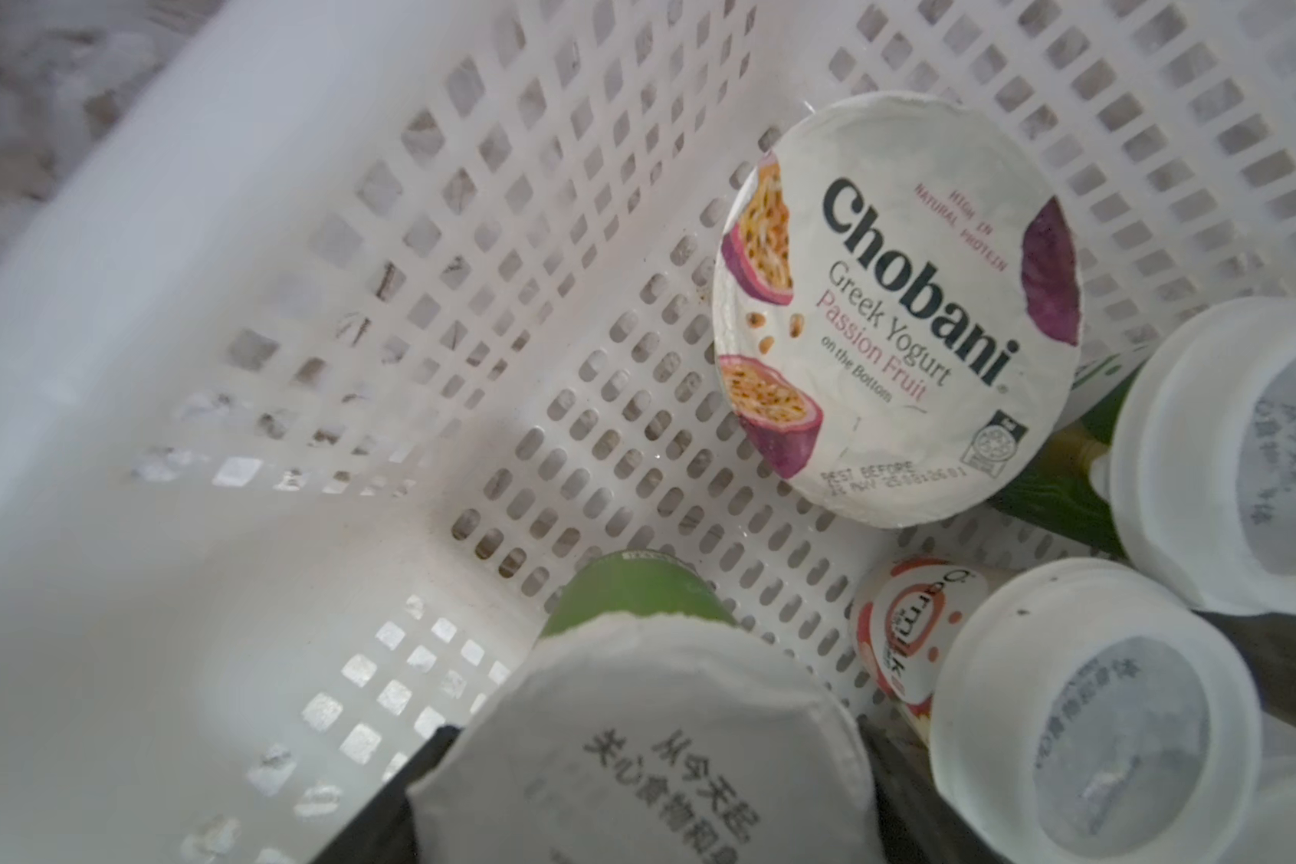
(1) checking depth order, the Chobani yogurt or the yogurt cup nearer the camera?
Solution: yogurt cup
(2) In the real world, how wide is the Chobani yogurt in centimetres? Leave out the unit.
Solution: 9.0
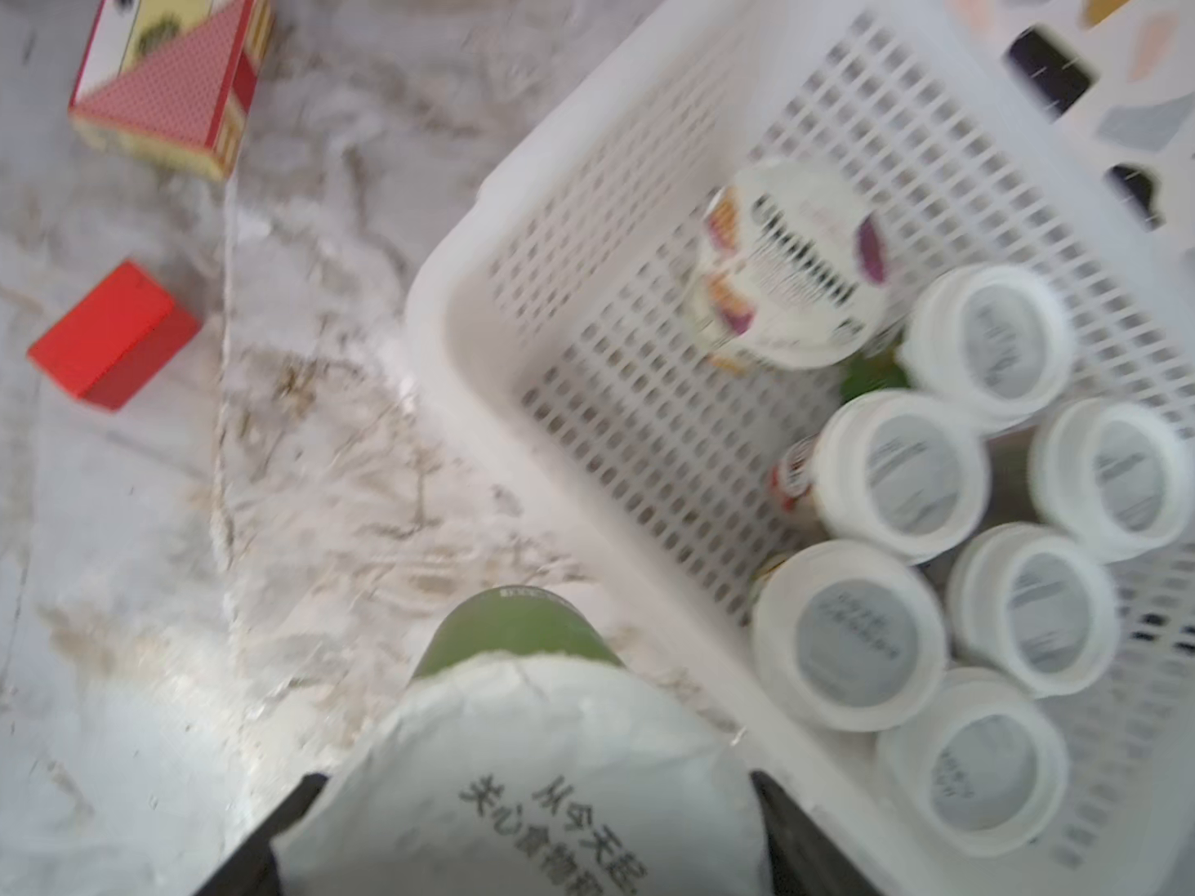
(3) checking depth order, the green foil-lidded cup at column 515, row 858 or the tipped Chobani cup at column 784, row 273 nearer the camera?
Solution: green foil-lidded cup
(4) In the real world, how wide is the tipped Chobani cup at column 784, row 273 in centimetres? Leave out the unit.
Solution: 9.1
